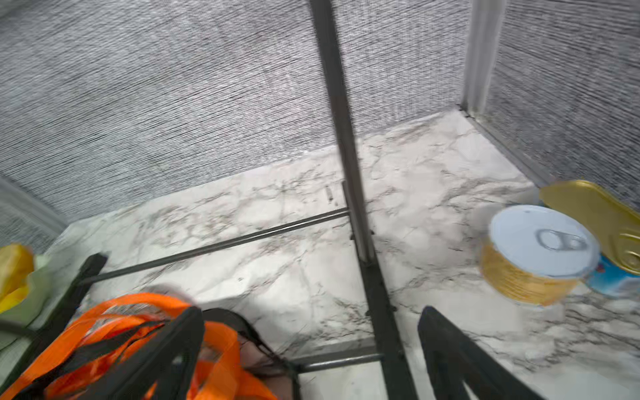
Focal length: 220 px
### Would you say the point at column 84, row 299 is behind the point at column 147, row 319, depth-wise, from the camera's view? True or false?
True.

### please estimate depth for the point at column 574, row 362
196 millimetres.

### Measure the point at column 173, row 326 to the point at column 147, row 319, straight line.
337 millimetres.

### I need to know which of the point at column 562, row 310 and the point at column 151, row 110 is farther from the camera.
The point at column 151, row 110.

### Looking at this photo, is the point at column 173, row 326 or the point at column 142, row 290 farther from where the picture was taken?
The point at column 142, row 290.

